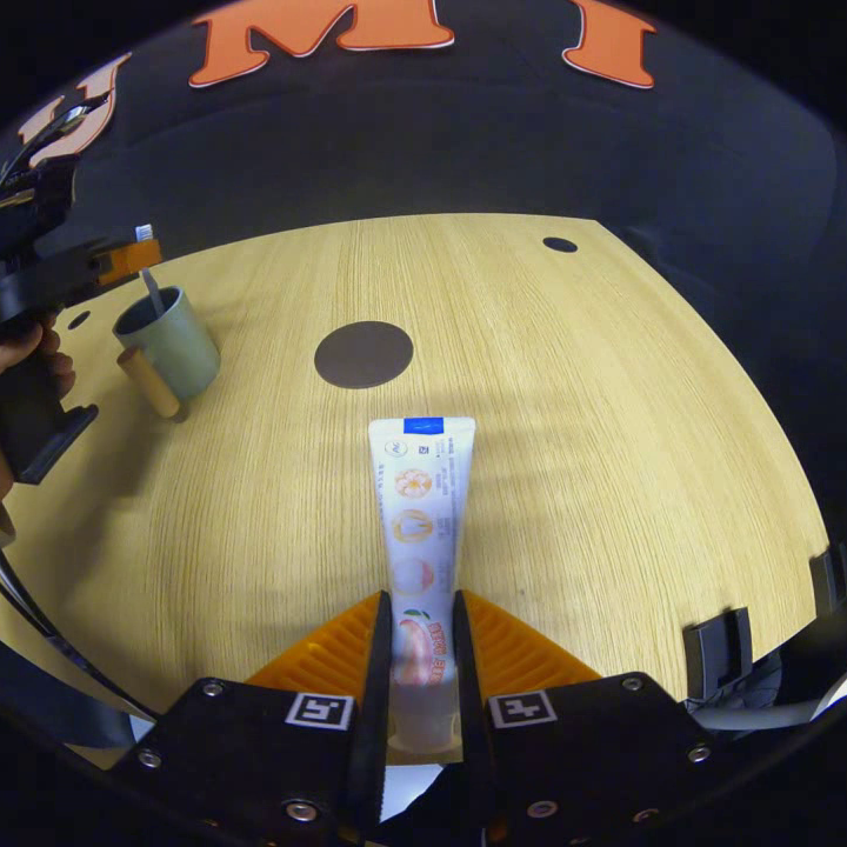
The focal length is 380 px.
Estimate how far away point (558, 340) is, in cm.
34.6
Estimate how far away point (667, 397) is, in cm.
30.0
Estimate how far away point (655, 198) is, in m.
0.457
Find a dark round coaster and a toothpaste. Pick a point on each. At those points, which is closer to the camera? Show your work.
Dark round coaster: at (362, 354), depth: about 34.2 cm
Toothpaste: at (420, 519), depth: about 12.2 cm
Comparison: 12.2 < 34.2
Answer: toothpaste
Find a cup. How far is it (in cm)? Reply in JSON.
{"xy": [169, 337], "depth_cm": 26.9}
